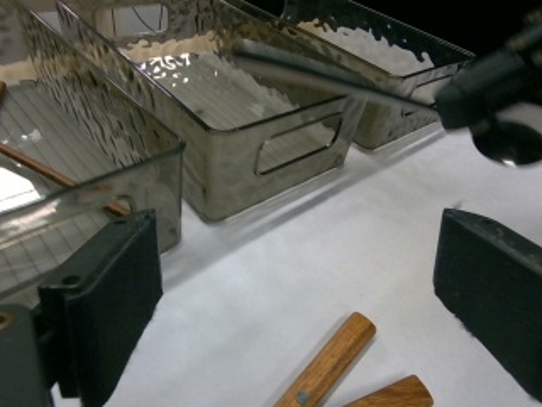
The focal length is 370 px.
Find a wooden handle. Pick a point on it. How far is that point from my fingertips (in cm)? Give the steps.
Where the fingertips would meet: pixel (300, 228), depth ≈ 11.4 cm
Wooden handle: pixel (312, 385), depth ≈ 17.6 cm
Ahead = object depth - fingertip depth = 17.6 - 11.4 = 6.2 cm
Right of the fingertips ≈ 1.1 cm
Down from the fingertips ≈ 8.0 cm
Straight-line distance = √(ahead² + right² + down²) = √(6.2² + 1.1² + 8.0²) = 10.2 cm
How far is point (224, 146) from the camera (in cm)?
21.3
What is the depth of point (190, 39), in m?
0.445
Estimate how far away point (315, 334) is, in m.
0.207
